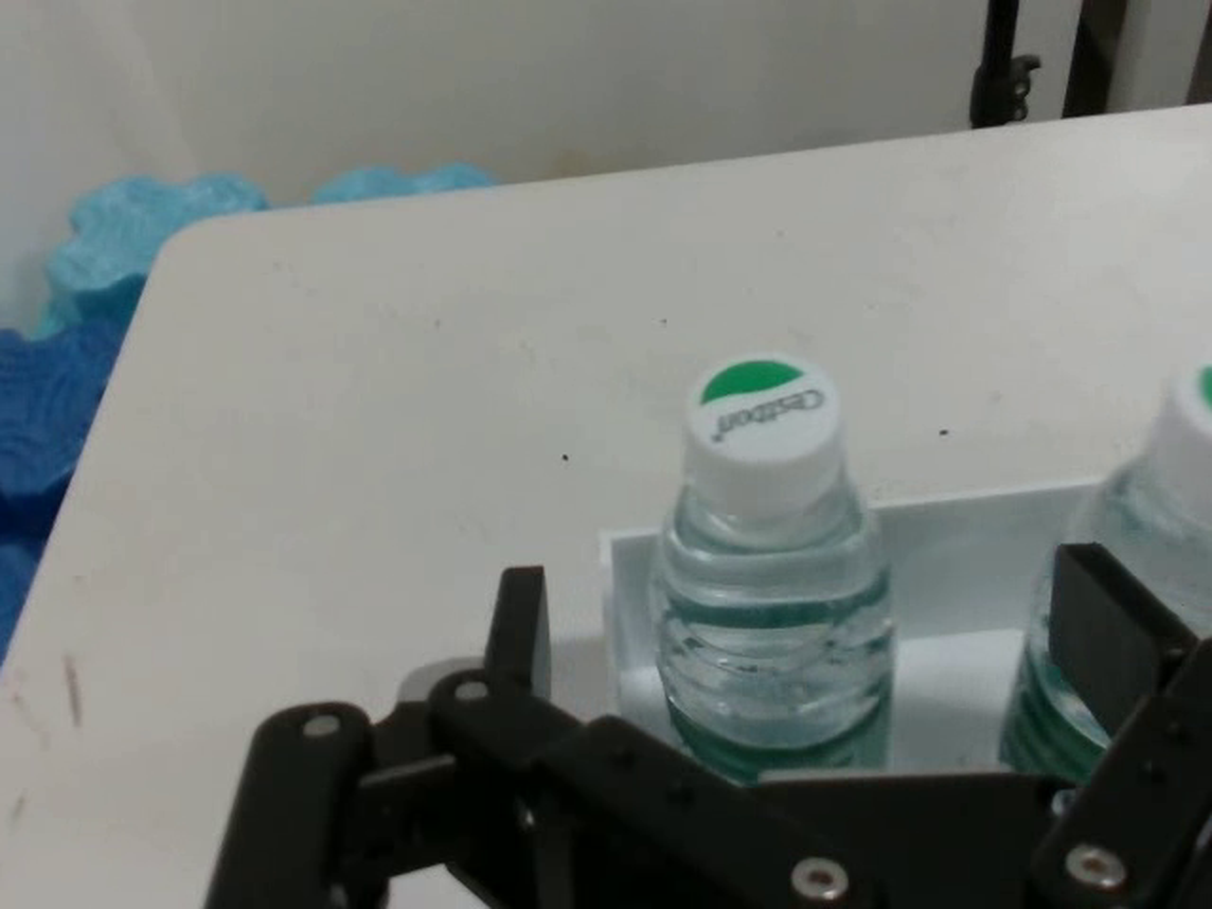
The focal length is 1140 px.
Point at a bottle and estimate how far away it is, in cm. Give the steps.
Position in the image: (771, 605)
Edge pixels: (653, 577), (883, 556)
Apparent size = sqrt((883 - 653)^2 + (577 - 556)^2) = 231 px
Actual size ≈ 5.1 cm
Distance = focal length * actual size / apparent size = 1140 * 5.1 / 231 = 25.2 cm
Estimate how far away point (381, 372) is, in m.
0.516
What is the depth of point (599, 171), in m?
1.057
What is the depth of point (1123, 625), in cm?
16.2
